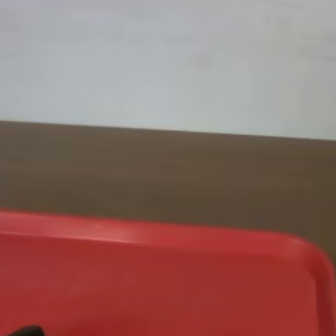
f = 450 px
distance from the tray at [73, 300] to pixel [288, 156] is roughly 32.9 centimetres
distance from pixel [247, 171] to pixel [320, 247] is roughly 15.9 centimetres
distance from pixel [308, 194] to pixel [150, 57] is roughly 28.0 centimetres
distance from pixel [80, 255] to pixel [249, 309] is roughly 15.5 centimetres
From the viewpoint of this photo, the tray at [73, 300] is 35.1 centimetres away.
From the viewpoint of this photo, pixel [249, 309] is 32.9 centimetres away.
